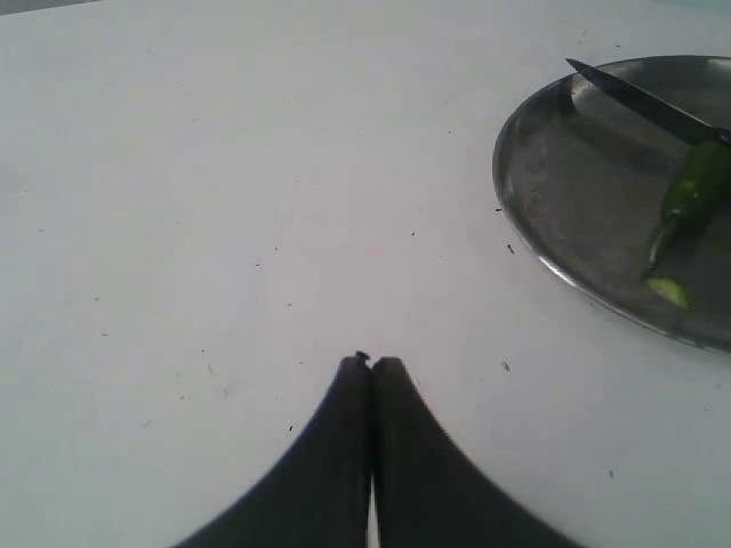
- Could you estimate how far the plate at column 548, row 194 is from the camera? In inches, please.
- It's about 13.2 in away.
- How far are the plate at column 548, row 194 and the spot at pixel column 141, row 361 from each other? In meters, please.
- It comes to 0.242 m.
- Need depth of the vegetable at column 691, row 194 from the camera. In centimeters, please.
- Close to 29.7 cm.
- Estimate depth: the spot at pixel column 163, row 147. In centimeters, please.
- 42.2 cm from the camera.
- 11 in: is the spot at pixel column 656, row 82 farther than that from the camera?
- yes
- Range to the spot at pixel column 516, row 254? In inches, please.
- 12.0 in from the camera.
